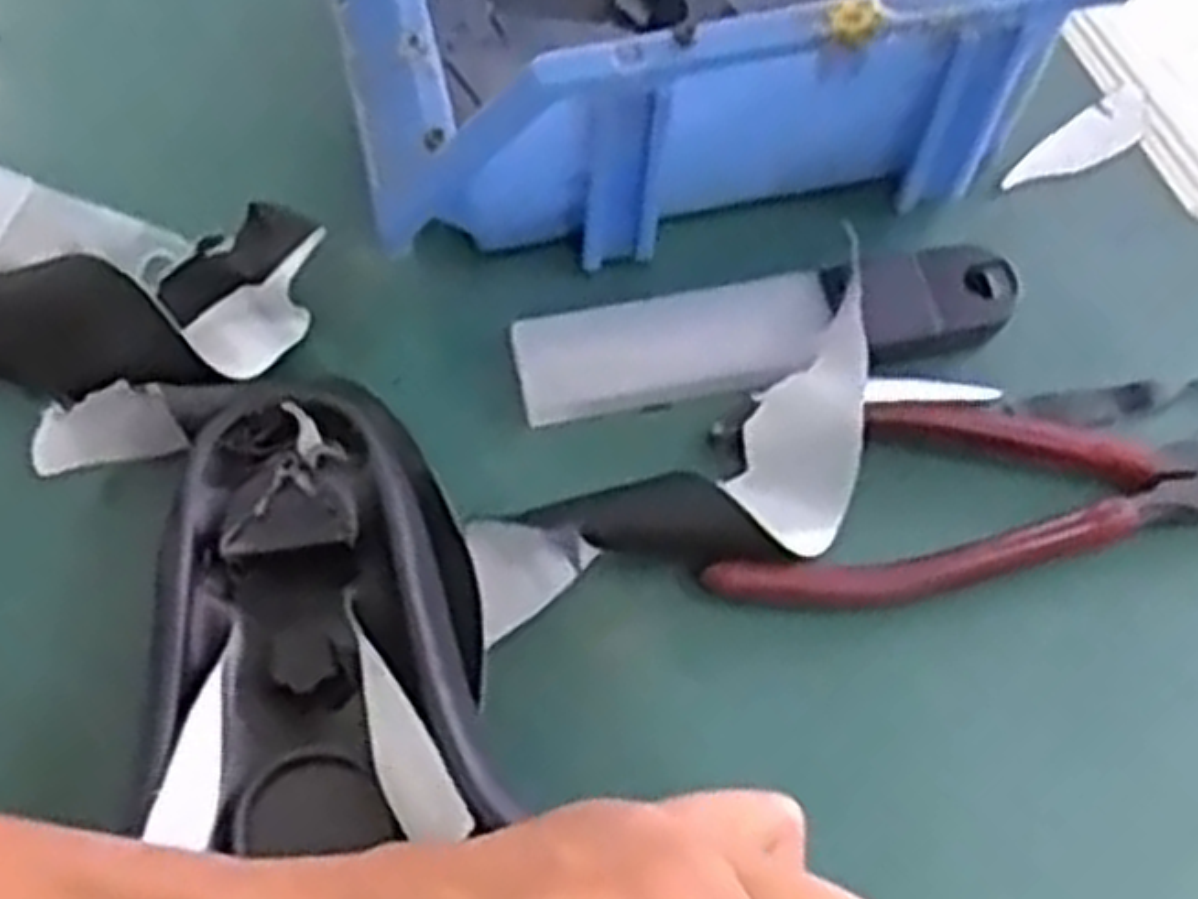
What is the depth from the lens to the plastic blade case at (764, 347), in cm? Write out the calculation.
Edges: (517, 379), (1018, 286)
Real span across the line of sight ≈ 12.9 cm
Span in pixels = √((1018 − 517)² + (379 − 286)²) = 510 px
Focal length ≈ 1450 px
Depth = focal length × real span / span in pixels = 1450 × 12.9 / 510 = 36.7 cm
